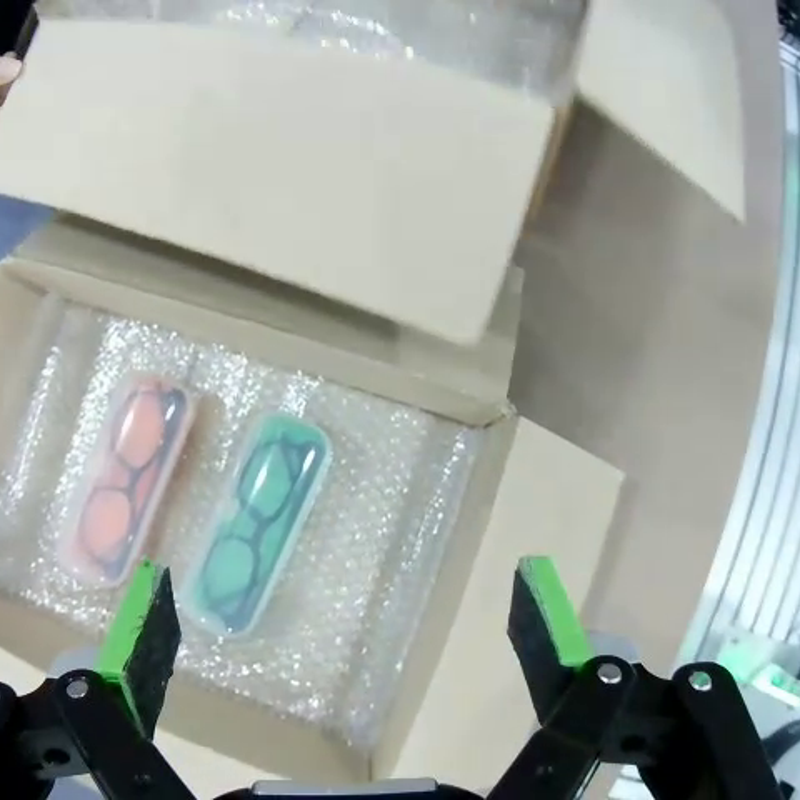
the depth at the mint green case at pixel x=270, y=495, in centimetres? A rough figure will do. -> 40
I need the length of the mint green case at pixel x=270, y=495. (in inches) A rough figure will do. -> 6
